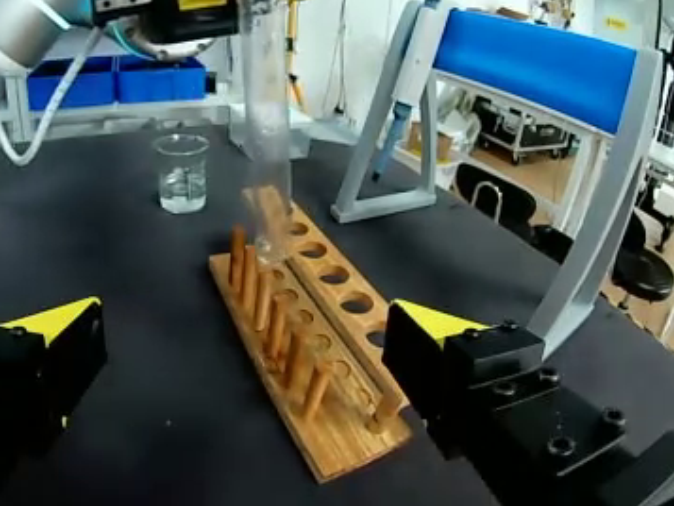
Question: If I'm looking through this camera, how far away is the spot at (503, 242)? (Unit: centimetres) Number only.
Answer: 50.1

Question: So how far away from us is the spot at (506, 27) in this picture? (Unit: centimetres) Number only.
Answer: 29.8

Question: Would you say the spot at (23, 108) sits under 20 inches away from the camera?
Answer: Nope

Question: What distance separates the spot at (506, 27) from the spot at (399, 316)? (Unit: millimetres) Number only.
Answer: 317

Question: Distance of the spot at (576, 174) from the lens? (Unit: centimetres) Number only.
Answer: 159.7

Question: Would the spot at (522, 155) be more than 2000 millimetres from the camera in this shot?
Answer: Yep

